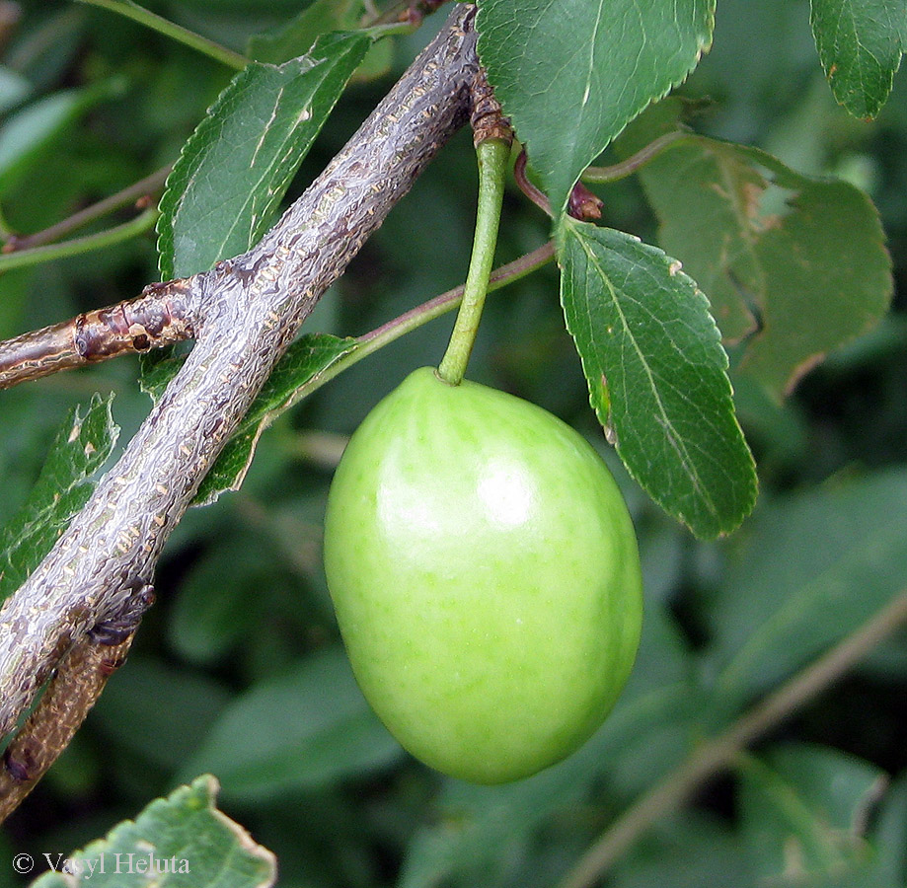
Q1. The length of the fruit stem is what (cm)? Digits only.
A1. 1.7

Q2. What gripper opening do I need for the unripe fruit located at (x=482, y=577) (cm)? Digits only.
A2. 2.0

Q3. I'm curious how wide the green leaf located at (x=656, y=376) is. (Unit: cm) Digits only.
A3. 0.9

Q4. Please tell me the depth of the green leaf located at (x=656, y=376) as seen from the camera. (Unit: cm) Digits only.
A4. 10.6

